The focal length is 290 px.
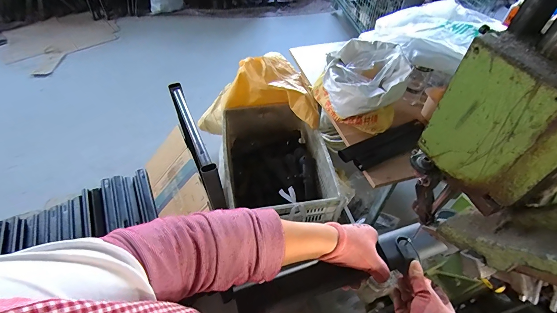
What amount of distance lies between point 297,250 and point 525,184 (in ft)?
0.841

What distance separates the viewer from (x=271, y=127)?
1.700m

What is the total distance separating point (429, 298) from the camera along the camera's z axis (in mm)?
378

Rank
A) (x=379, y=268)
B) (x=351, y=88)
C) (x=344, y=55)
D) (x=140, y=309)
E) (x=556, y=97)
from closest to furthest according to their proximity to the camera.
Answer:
(x=556, y=97) → (x=140, y=309) → (x=379, y=268) → (x=351, y=88) → (x=344, y=55)

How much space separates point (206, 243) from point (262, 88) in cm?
117.3

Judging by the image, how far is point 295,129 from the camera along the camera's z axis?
5.552 ft

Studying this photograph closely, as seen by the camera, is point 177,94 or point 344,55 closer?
point 344,55

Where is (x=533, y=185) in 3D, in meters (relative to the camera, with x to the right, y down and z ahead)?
(0.184, 0.021, 0.208)

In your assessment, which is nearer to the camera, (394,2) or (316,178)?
(316,178)

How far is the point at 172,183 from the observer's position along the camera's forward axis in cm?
118.9

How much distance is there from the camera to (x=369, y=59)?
854 mm

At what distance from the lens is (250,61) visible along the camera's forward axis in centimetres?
135.7

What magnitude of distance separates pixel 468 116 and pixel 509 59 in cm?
5.3

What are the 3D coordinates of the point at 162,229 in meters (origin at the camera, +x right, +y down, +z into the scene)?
(-0.121, 0.076, 0.301)

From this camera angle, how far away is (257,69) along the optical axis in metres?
1.345

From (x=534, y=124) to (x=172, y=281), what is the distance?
0.323m

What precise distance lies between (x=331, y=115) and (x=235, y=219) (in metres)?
0.712

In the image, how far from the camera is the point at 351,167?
1683mm

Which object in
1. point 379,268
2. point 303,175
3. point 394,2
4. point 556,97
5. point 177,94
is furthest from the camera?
point 394,2

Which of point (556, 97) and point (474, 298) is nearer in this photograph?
point (556, 97)

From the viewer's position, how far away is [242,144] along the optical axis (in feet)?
5.606

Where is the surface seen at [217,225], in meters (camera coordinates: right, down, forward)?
(-0.070, 0.079, 0.331)

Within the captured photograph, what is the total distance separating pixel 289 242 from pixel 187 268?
135mm
